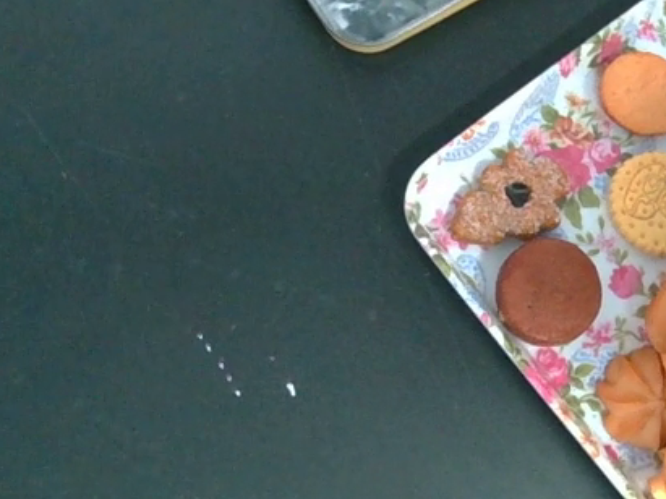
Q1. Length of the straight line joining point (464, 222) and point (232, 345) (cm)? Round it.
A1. 10

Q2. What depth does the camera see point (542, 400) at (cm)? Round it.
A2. 29

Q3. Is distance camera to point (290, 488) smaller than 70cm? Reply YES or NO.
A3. YES

